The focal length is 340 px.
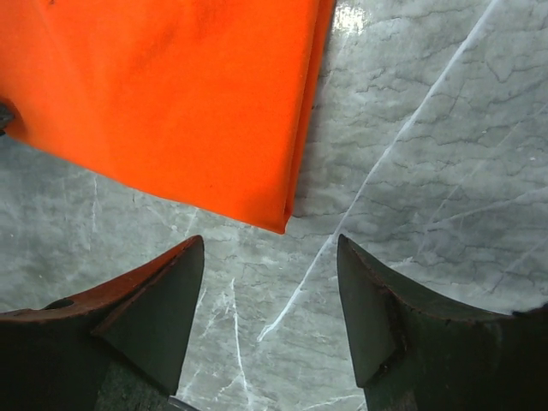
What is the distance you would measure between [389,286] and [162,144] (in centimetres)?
13.0

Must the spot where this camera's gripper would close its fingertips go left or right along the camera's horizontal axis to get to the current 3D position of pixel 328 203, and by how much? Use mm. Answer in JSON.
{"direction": "right", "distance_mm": 30}

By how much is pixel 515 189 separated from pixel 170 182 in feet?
0.53

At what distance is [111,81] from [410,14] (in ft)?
0.46

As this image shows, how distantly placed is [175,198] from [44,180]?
0.465 feet

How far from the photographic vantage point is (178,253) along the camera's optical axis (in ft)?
0.39

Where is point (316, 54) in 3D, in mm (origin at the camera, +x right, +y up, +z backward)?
(15, 63, -140)

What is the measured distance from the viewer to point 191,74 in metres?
0.15

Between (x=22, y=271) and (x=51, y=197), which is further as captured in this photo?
(x=22, y=271)

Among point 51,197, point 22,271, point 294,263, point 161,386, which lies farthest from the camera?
point 22,271

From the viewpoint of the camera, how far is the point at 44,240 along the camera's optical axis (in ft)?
0.93

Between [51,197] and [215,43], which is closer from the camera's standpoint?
[215,43]

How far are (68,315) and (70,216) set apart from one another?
23.1 cm

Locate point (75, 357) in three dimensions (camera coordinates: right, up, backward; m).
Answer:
(-0.036, -0.027, -0.058)

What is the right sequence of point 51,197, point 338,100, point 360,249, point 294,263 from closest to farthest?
point 360,249 < point 338,100 < point 294,263 < point 51,197

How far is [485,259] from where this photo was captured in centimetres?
15.3

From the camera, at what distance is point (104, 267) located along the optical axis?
26.4 cm

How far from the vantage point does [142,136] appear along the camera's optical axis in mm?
172

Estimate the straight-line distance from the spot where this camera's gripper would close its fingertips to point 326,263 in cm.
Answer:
4.9

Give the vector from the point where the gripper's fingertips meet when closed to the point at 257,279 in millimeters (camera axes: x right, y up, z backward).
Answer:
(-9, -28, -59)

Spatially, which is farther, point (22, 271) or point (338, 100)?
point (22, 271)

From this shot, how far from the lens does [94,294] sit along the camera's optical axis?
8.3 cm

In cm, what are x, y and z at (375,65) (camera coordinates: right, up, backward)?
(4.0, 5.9, -14.2)

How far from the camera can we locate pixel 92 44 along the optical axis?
0.540 feet

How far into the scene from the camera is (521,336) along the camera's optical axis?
38 millimetres

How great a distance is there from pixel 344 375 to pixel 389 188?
0.13 meters

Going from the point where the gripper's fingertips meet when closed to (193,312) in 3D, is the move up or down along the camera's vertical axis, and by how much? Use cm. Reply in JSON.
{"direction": "down", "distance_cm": 2.4}
